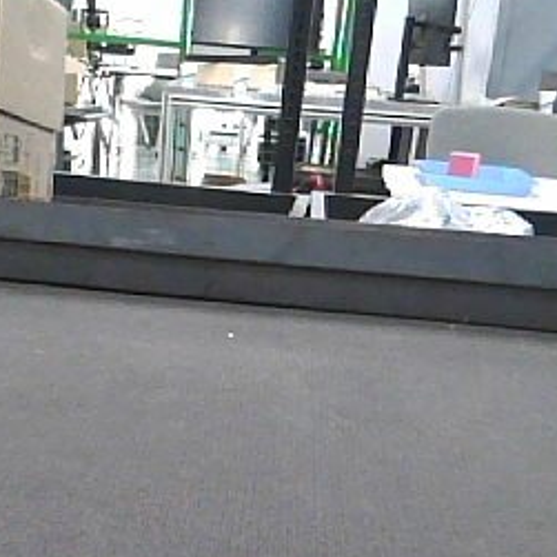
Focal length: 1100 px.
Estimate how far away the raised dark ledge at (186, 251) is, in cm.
98.6
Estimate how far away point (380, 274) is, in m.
0.966
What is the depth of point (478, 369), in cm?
83.7
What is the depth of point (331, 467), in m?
0.638
